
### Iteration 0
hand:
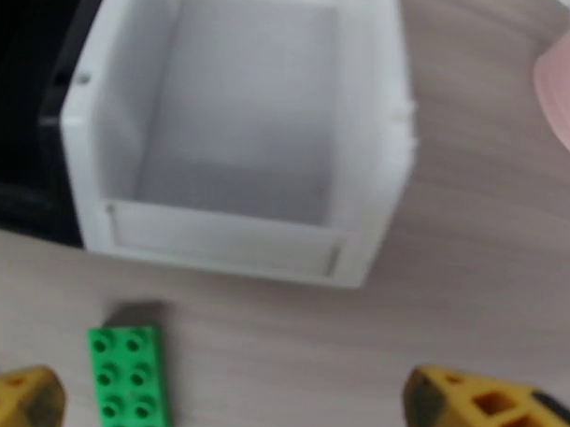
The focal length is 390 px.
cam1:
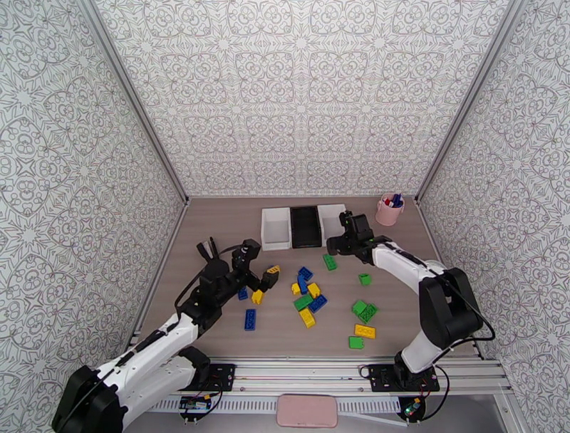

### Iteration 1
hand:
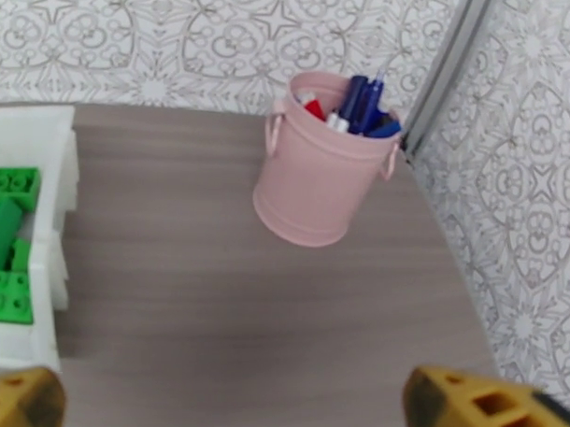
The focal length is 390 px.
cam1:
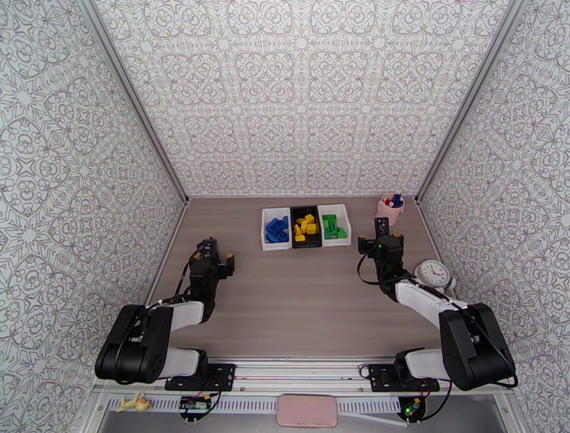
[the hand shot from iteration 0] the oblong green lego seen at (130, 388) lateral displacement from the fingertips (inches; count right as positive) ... -2
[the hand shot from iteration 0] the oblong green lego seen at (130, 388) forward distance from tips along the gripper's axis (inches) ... 2
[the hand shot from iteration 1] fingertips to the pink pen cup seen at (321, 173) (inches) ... 8
